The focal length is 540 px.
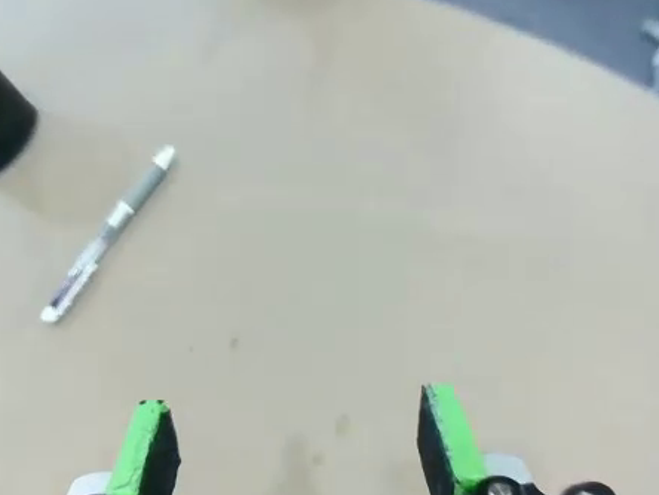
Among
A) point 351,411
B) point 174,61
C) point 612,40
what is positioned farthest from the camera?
point 612,40

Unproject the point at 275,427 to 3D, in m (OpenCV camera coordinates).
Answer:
(-0.029, 0.096, 0.278)

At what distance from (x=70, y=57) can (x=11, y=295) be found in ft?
0.729

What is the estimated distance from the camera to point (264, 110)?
366 mm

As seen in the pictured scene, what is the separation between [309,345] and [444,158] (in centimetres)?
14.5

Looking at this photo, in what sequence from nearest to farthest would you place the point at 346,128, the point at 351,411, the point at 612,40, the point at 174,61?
the point at 351,411
the point at 346,128
the point at 174,61
the point at 612,40

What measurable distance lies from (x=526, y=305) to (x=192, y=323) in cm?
19.3

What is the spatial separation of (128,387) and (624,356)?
29.0 centimetres

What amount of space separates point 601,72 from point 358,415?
0.300 m

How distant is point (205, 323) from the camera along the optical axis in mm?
307

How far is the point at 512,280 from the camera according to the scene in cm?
29.8

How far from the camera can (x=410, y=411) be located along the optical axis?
27.5 cm

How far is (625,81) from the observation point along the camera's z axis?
1.145 ft

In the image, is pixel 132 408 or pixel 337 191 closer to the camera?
pixel 132 408

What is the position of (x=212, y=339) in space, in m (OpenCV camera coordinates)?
(-0.067, 0.053, 0.302)

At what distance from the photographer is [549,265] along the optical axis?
0.299 m

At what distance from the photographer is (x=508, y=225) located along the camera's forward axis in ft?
1.026

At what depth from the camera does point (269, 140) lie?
1.163ft

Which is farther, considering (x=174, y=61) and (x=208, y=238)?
(x=174, y=61)

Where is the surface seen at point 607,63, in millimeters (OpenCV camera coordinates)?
(854, -574, 1441)

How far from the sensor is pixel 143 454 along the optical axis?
0.108 m

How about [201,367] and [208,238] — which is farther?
[208,238]

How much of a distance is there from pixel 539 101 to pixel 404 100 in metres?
0.095
